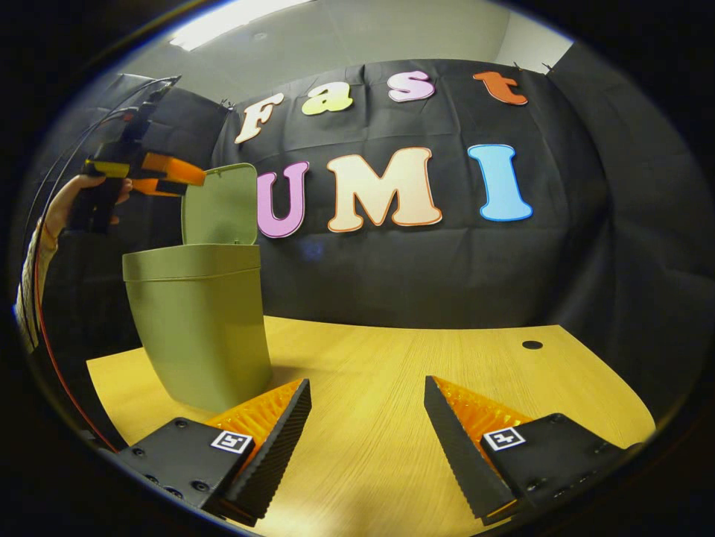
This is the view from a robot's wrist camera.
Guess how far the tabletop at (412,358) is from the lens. About 48.0 cm.
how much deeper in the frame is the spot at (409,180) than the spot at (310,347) Around 11.7 cm deeper.
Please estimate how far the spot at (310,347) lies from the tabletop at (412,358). Around 25.8 cm.
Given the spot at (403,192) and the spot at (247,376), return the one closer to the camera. The spot at (247,376) is closer.
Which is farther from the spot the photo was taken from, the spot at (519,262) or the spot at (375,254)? The spot at (375,254) is the farther one.
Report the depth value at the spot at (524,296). Around 56.7 cm.
